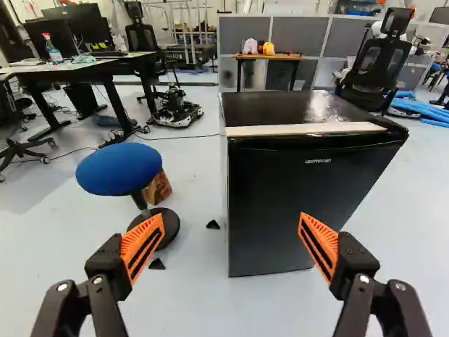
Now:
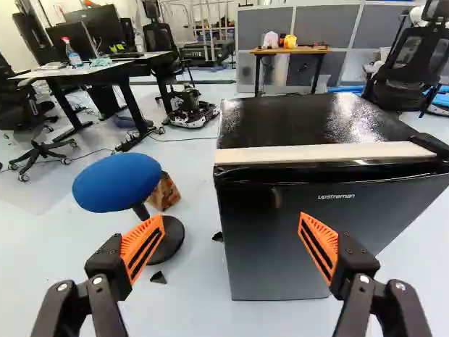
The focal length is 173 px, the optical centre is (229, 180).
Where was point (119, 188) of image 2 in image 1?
[122, 173]
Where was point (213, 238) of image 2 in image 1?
[207, 226]
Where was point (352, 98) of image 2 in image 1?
[324, 93]
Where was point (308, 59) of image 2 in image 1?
[285, 65]
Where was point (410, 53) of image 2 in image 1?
[372, 61]
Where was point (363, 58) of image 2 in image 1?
[332, 66]
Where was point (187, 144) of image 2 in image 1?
[174, 142]
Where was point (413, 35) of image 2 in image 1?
[373, 45]
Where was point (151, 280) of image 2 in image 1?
[150, 267]
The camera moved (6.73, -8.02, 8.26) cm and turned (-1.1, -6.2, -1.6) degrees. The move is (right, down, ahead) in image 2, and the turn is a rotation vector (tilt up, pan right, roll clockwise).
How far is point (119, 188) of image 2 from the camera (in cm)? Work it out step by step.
Same point in image 1: (122, 173)
Lens distortion: small
Corrected for the turn = (122, 173) rotated by (1.1, 6.2, 1.6) degrees = (147, 168)
Shift in x = 147 − 119 = 28 px
Pixels from centre = 147 − 229 = -82 px
Depth = (focal length × move right − pixels from centre × move ahead) ÷ shift = (173 × 6.73 − (-82) × 8.26) ÷ 28 = (1164.29 − (-677.32)) ÷ 28 = 1841.61 ÷ 28 = 65.8 cm
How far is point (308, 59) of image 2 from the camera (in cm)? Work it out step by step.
Same point in image 1: (285, 65)
Lens distortion: small
Corrected for the turn = (285, 65) rotated by (1.1, 6.2, 1.6) degrees = (311, 57)
Shift in x = 311 − 308 = 3 px, too small to triangulate
Depth ≈ 248.1 cm
